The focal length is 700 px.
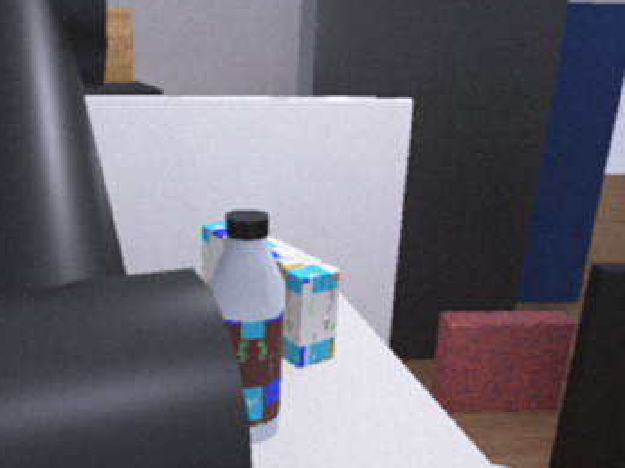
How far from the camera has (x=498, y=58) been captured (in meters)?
2.253

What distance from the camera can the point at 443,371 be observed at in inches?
85.26

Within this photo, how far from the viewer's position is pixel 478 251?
2.447 metres

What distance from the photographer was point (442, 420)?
0.546 m

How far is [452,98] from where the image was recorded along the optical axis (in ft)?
7.446

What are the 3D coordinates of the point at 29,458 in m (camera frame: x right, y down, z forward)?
(-0.075, 0.060, 0.179)

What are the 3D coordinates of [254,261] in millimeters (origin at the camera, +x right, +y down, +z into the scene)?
(-38, 19, 466)

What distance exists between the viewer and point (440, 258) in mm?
2435

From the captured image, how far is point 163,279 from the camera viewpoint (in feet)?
0.767

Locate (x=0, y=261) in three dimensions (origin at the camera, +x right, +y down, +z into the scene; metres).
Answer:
(-0.103, 0.009, 0.224)

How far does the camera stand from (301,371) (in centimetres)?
60.6

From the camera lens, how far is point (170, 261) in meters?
1.170
